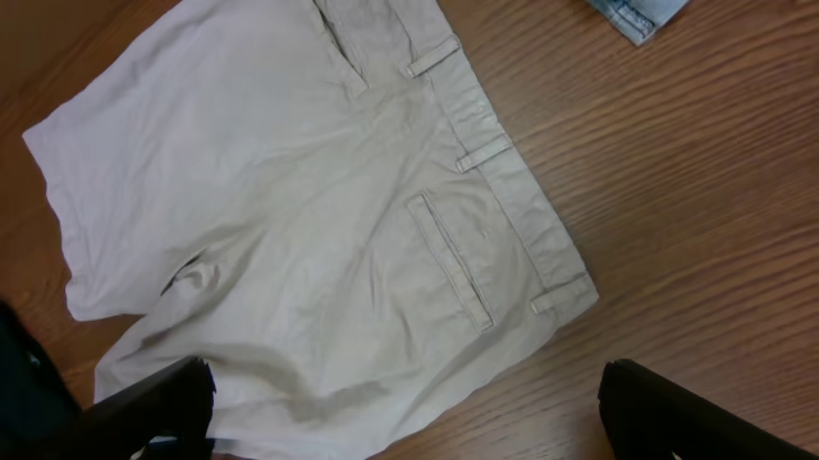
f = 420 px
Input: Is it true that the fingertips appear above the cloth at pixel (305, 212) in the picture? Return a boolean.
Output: false
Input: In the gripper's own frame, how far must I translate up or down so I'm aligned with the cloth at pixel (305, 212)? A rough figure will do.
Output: down by 0.10 m
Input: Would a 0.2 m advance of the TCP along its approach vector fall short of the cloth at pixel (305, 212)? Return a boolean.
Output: true
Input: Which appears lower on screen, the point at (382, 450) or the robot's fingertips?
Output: the point at (382, 450)
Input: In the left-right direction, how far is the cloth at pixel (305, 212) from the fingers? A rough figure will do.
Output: left by 0.11 m
